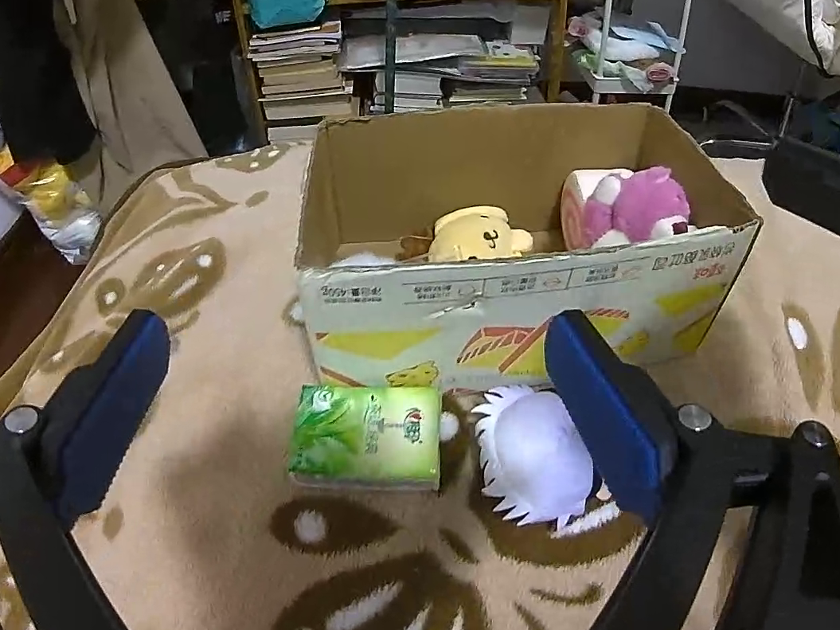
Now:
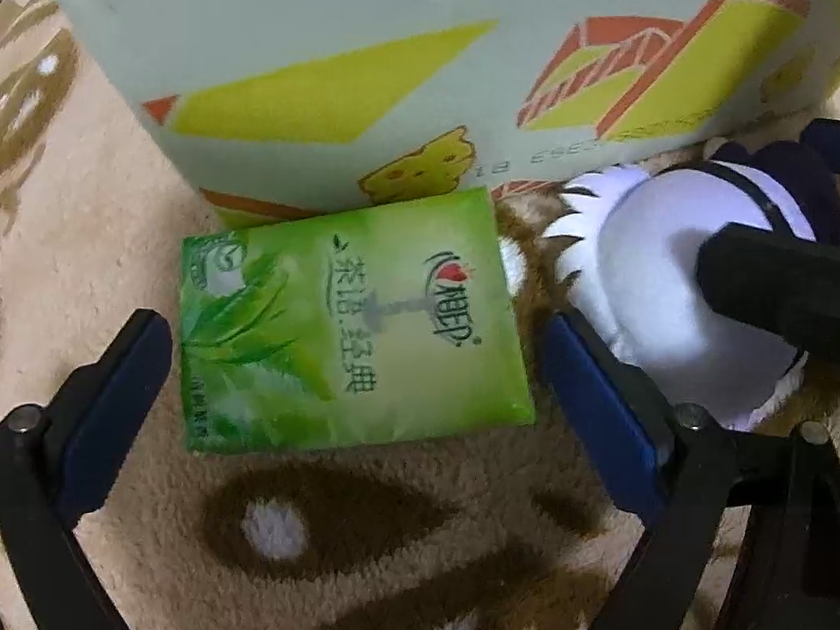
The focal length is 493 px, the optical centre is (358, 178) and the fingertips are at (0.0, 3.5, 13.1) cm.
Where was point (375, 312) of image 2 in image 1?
[382, 425]
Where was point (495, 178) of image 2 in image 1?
[448, 384]
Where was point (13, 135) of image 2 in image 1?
[175, 299]
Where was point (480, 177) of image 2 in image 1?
[441, 382]
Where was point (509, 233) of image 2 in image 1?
[453, 412]
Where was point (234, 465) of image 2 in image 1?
[298, 491]
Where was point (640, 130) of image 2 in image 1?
[524, 371]
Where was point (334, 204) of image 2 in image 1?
[374, 383]
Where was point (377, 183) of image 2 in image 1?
[395, 377]
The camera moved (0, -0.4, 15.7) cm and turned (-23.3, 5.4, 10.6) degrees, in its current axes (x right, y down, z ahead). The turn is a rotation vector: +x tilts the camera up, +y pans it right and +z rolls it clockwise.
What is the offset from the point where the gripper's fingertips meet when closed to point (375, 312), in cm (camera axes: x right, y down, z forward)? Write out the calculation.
In image 1: (382, 425)
Lens distortion: too large to triangulate
Depth: about 9.6 cm
Right of the camera = (x - centre x) * depth / focal length = (375 - 358) * 9.6 / 493 = 0.3 cm
Down from the camera = (y - centre y) * depth / focal length = (312 - 178) * 9.6 / 493 = 2.6 cm
From the fingertips = (right, down, depth) - fingertips = (0.3, 2.6, 9.6) - (0.0, 3.5, 13.1) = (0.3, -0.9, -3.5) cm
Between the fingers? maybe
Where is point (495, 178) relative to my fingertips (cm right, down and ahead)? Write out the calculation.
In image 1: (448, 384)
Lens distortion: too large to triangulate
Depth: about 12.2 cm
Right of the camera = (x - centre x) * depth / focal length = (495 - 358) * 12.2 / 493 = 3.4 cm
Down from the camera = (y - centre y) * depth / focal length = (178 - 178) * 12.2 / 493 = 0.0 cm
From the fingertips = (right, down, depth) - fingertips = (3.4, 0.0, 12.2) - (0.0, 3.5, 13.1) = (3.4, -3.5, -0.9) cm
Between the fingers? no
